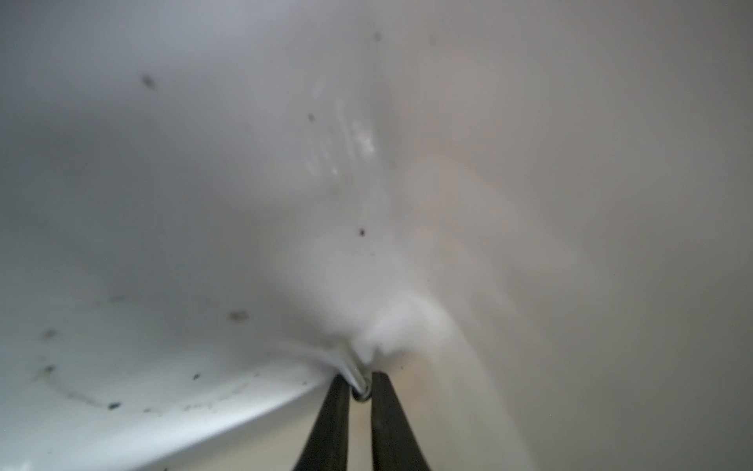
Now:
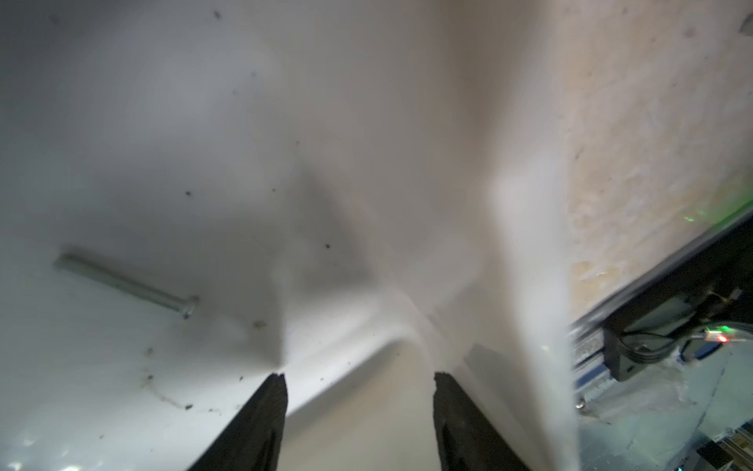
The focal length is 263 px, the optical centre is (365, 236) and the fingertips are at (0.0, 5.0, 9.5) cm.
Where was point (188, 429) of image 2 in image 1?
[112, 432]
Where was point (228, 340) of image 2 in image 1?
[192, 335]
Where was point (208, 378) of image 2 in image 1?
[147, 376]
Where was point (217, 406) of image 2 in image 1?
[157, 405]
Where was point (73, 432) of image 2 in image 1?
out of view
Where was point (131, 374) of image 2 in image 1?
[25, 363]
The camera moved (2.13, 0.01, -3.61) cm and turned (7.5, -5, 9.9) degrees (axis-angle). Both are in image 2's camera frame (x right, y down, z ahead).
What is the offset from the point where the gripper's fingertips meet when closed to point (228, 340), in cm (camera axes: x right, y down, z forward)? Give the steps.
In image 1: (192, 335)
Lens distortion: small
With the camera's turn undone = (192, 335) rotated by (-7.5, 5, -9.9) degrees = (235, 398)
Disparity in y = 398 − 340 = 58 px
Pixels from centre = 398 − 236 = 162 px
Depth = (focal length × move down − pixels from centre × move ahead) / disparity = (263 × 0.01 − 162 × (-3.61)) / 58 = (2.63 − (-584.82)) / 58 = 587.45 / 58 = 10.1 cm
Right of the camera ≈ -5.3 cm
Down from the camera ≈ 3.7 cm
Offset = (right, down, depth) − fingertips = (-5.3, 3.7, 10.1) − (0.0, 5.0, 9.5) = (-5.3, -1.3, 0.6) cm
Would closing now pinch that exact spot? no
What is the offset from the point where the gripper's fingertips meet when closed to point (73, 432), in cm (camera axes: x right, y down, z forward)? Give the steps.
In image 1: out of view, so can't triangulate
Depth ≈ 9.0 cm
Right of the camera ≈ -10.1 cm
Down from the camera ≈ 6.4 cm
Offset = (right, down, depth) − fingertips = (-10.1, 6.4, 9.0) − (0.0, 5.0, 9.5) = (-10.1, 1.4, -0.5) cm
Would closing now pinch that exact spot? no
